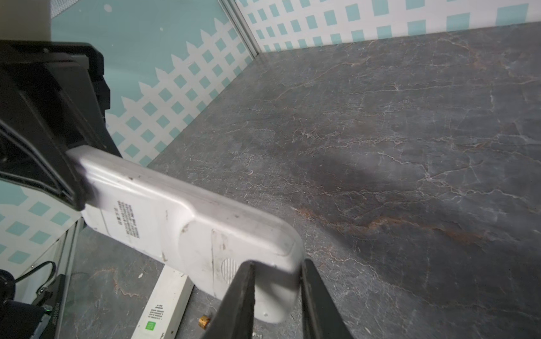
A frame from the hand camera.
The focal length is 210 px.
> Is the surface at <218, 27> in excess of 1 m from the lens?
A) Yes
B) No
B
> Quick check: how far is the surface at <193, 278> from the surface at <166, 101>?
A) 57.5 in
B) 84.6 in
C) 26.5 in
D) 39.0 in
C
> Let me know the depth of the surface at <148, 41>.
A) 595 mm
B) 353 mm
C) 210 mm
A
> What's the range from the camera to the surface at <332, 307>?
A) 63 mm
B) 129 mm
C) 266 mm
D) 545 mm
A
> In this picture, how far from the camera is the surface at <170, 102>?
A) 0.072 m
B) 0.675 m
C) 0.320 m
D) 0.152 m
B
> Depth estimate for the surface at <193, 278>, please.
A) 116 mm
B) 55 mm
A
